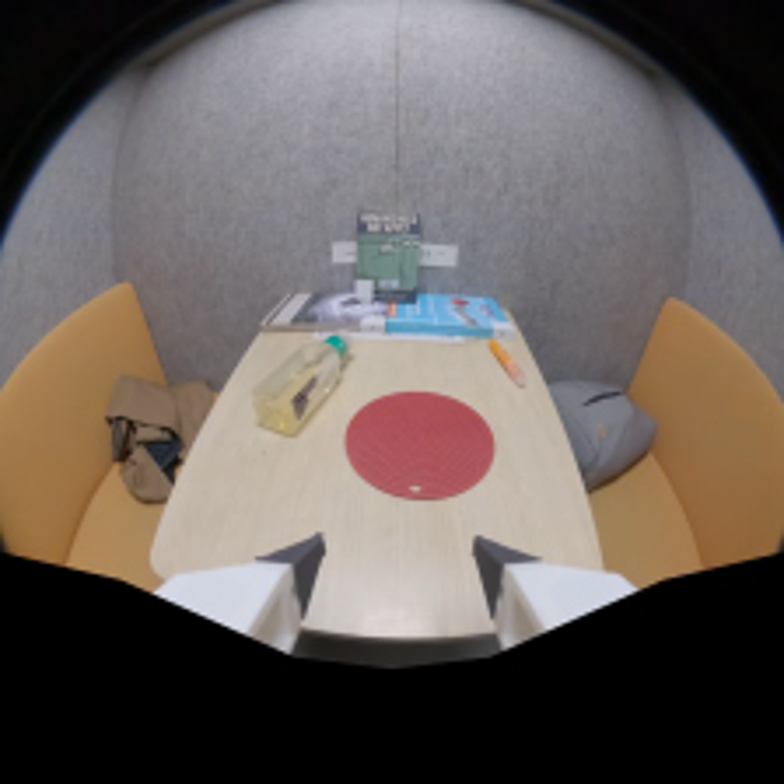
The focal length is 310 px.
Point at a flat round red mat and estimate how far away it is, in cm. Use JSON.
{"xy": [421, 442], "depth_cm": 34.7}
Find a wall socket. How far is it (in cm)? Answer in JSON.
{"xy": [439, 253], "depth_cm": 65.4}
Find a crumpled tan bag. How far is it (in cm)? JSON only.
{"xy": [148, 432], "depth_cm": 59.7}
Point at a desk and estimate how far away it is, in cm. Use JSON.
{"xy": [264, 509], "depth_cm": 27.1}
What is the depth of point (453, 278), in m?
0.689
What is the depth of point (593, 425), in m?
0.566
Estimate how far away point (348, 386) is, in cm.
44.1
